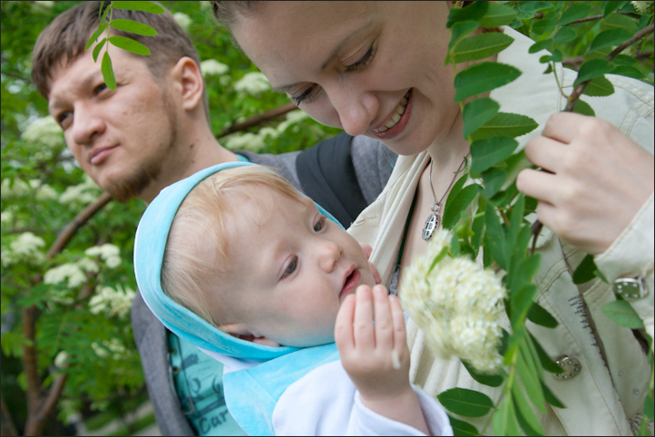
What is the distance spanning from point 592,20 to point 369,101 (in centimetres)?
57

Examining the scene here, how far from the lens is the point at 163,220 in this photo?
1521mm

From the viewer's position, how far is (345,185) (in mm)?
2424

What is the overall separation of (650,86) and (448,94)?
48 cm

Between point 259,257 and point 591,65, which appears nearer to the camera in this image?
point 591,65

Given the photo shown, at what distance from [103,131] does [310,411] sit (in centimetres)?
208

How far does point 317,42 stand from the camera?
1165 mm

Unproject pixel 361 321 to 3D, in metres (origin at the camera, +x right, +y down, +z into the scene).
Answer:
(0.07, 0.20, 1.03)

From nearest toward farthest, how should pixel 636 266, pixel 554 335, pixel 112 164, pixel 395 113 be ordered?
pixel 636 266 < pixel 554 335 < pixel 395 113 < pixel 112 164

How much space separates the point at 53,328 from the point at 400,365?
3163mm

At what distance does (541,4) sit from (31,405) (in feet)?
14.5

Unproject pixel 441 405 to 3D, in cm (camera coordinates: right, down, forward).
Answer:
(25, 41, 114)

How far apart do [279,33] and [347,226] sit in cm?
126

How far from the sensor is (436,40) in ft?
3.99

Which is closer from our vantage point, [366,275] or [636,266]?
[636,266]

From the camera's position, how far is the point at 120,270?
380 cm

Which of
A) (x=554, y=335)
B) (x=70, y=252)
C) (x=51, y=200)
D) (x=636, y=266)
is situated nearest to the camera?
(x=636, y=266)

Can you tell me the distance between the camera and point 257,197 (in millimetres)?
1515

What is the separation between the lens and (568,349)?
112cm

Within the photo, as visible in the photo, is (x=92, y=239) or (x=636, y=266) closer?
(x=636, y=266)

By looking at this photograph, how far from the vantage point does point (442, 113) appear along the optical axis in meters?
1.40

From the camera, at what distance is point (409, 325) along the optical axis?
147cm

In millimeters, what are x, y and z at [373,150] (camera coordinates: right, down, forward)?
(211, -312, 2414)
